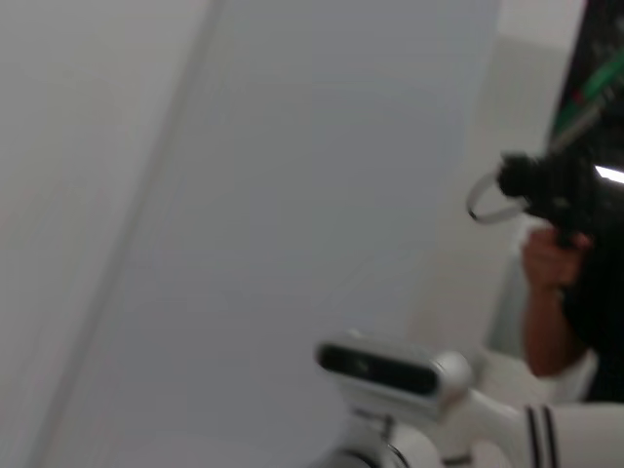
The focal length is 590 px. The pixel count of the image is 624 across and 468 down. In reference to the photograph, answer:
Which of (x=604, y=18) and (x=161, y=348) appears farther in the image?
(x=604, y=18)

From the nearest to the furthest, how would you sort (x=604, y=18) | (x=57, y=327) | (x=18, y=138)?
(x=18, y=138)
(x=57, y=327)
(x=604, y=18)

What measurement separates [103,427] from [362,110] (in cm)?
52.2

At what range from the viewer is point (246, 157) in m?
0.783

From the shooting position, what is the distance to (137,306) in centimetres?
77.2

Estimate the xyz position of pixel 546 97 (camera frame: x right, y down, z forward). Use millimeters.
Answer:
(684, -398, 1703)

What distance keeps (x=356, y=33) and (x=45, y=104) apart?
0.426 m

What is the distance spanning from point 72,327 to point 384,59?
20.37 inches

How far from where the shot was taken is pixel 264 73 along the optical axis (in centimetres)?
79.7

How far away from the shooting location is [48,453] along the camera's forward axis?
0.759 metres

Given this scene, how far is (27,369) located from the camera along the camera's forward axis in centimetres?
64.8

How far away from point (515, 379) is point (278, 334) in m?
1.097

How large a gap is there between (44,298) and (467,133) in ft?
1.758

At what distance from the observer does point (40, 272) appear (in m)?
0.610

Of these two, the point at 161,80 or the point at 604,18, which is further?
the point at 604,18

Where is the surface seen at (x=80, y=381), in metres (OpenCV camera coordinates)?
(-0.288, 0.186, 0.766)

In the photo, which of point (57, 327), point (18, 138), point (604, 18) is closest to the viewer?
point (18, 138)

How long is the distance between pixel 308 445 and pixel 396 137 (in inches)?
15.78

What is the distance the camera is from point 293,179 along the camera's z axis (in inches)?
30.43

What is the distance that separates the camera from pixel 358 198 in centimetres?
76.2

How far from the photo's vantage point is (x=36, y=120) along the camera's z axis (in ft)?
1.722

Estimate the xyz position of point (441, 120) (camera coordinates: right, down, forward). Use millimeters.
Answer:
(174, -150, 765)
